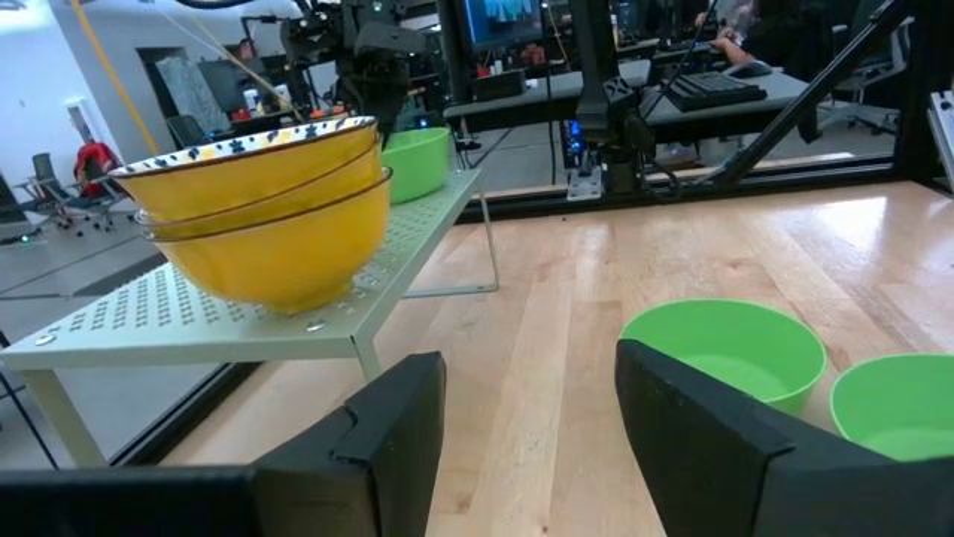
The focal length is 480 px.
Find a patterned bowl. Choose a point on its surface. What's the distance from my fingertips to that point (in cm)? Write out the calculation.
Where the fingertips would meet: at (525, 358), depth ≈ 11.0 cm
Patterned bowl: at (197, 181), depth ≈ 18.2 cm
Forward = object depth - fingertip depth = 18.2 - 11.0 = 7.2 cm
Right of the fingertips ≈ -11.8 cm
Down from the fingertips ≈ -5.4 cm
Total distance = √(forward² + right² + down²) = √(7.2² + (-11.8)² + (-5.4)²) = 14.8 cm
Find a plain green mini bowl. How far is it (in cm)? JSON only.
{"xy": [750, 345], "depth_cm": 34.0}
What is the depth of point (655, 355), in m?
0.095
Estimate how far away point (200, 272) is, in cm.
20.8
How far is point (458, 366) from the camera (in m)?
0.422
